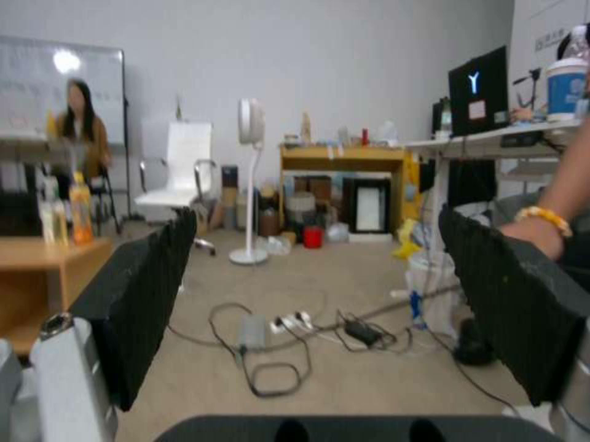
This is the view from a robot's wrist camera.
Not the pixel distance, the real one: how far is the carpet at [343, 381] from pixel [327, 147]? 2.32m.
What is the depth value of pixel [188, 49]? 3.89m.
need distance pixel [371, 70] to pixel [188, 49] 2.48m.
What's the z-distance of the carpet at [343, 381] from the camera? 1.18m.
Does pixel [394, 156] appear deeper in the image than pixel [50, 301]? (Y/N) Y.
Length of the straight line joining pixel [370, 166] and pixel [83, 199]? 2.91m.
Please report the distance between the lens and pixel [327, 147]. 3.23m.
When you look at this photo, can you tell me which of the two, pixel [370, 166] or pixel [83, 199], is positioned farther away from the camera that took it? Pixel [370, 166].
